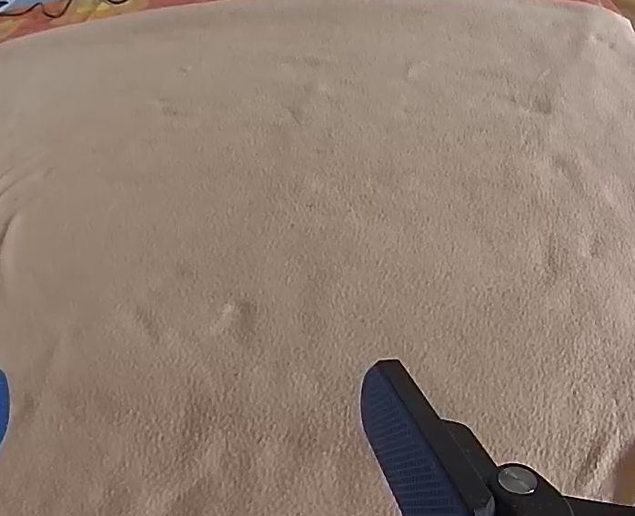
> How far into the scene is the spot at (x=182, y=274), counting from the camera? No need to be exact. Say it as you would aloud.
eleven inches
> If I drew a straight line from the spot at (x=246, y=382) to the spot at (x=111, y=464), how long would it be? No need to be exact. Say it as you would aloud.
three inches
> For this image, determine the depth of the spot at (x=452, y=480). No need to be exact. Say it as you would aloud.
three inches
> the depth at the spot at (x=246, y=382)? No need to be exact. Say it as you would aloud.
ten inches
